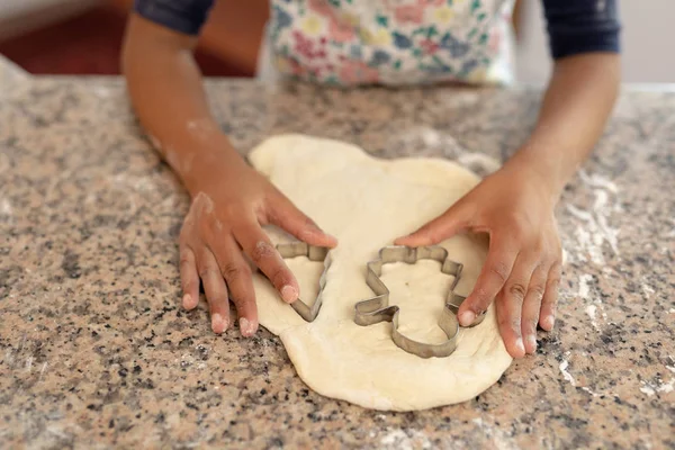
Quick check: width of the dough @ [416, 288]?
A. 0.425 m
B. 0.229 m
C. 0.123 m
Answer: B
The metal cookie cutter @ [390, 313]: how wide?
A. 0.041 m
B. 0.087 m
Answer: B
Report the point-to-point distance between the dough @ [416, 288] and the metal cookie cutter @ [390, 313].
A. 0.086 m
B. 0.166 m
C. 0.023 m
D. 0.044 m
Answer: D
